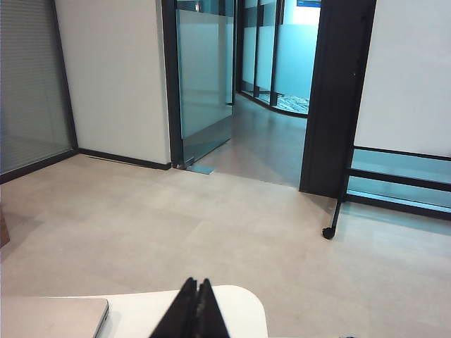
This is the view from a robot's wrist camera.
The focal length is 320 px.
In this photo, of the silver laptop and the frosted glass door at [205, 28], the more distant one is the frosted glass door.
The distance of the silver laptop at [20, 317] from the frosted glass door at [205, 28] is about 262.5 centimetres.
